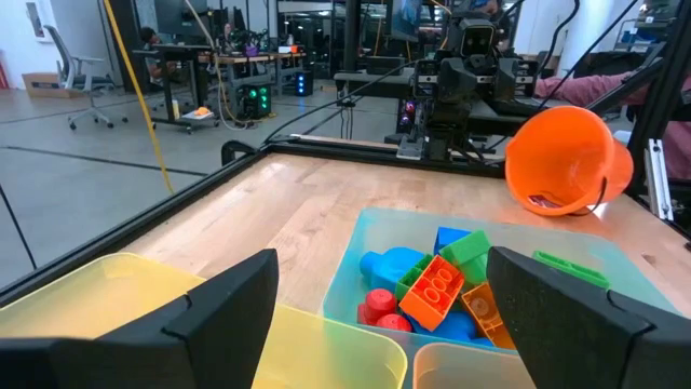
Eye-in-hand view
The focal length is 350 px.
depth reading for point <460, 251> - 294 mm
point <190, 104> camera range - 4419 mm
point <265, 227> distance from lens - 476 mm
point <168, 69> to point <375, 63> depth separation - 2739 mm
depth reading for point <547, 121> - 552 mm
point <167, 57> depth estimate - 3814 mm
